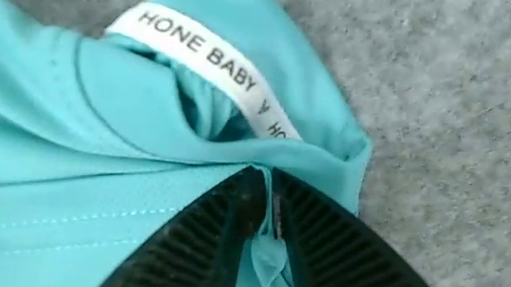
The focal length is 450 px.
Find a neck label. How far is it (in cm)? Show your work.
Pixel: (208, 63)
Edge pixels: (128, 10), (291, 122)
Size in pixels = √((291 − 128)² + (122 − 10)²) = 198 px
Real size ≈ 4.9 cm
Distance from the camera = focal length × real size ÷ size in pixels = 450 × 4.9 ÷ 198 = 11.1 cm
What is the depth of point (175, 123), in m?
0.12
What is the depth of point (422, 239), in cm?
14.8
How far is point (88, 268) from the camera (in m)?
0.13
